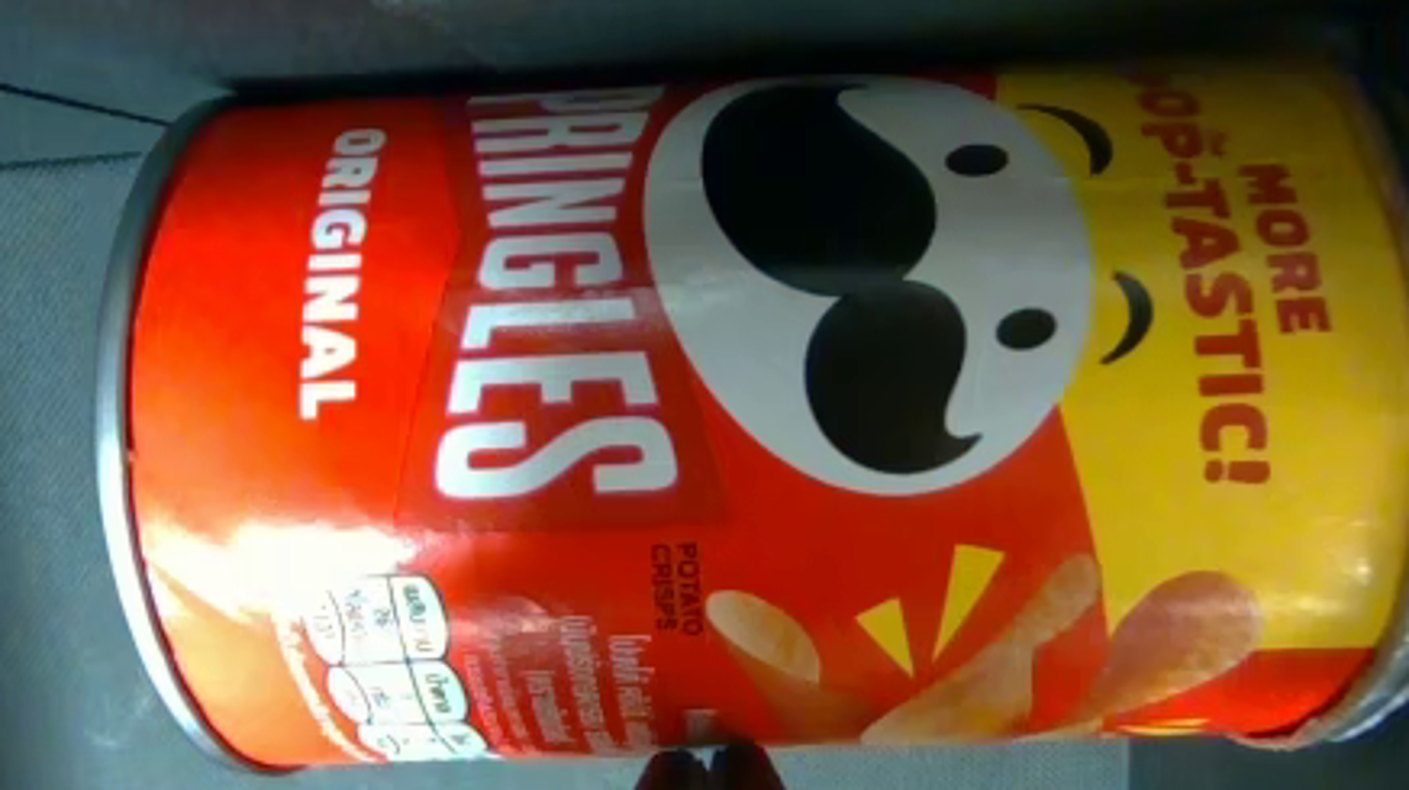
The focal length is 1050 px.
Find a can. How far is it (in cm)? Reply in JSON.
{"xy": [772, 411], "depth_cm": 8.2}
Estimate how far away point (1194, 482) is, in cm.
8.1
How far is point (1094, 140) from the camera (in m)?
0.087
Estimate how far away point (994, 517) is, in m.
0.081
